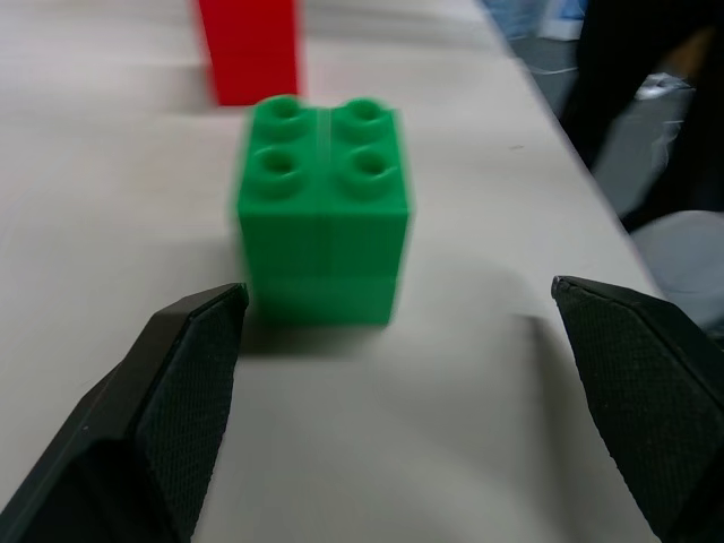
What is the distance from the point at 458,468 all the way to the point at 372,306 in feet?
0.12

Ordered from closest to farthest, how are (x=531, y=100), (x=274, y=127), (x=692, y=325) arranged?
(x=692, y=325) → (x=274, y=127) → (x=531, y=100)

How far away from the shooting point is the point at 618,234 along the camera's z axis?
0.427ft

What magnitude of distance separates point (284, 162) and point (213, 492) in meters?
0.06

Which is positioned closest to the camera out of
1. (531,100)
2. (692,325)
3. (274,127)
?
(692,325)

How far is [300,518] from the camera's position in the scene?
0.250ft

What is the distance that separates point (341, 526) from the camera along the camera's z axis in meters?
0.08

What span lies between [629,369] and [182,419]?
7.0 centimetres

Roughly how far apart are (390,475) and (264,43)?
13.5cm

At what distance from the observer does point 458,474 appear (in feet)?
0.27

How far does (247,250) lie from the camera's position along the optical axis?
0.08 meters

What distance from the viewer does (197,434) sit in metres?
0.07

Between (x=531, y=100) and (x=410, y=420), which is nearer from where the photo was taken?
(x=410, y=420)

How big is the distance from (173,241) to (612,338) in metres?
0.10

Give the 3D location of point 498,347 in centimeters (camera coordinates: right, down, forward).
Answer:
(3.1, 1.7, 10.1)

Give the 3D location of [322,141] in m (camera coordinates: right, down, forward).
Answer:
(-0.008, -0.026, 0.089)

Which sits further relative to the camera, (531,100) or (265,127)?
(531,100)

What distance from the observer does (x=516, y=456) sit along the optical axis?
8.6 centimetres

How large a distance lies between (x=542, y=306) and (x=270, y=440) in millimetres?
71

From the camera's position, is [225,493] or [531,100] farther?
[531,100]

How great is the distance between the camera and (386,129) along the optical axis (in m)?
0.09

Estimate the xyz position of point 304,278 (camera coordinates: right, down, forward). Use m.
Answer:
(-0.011, 0.001, 0.089)

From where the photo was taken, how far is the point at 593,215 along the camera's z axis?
135mm
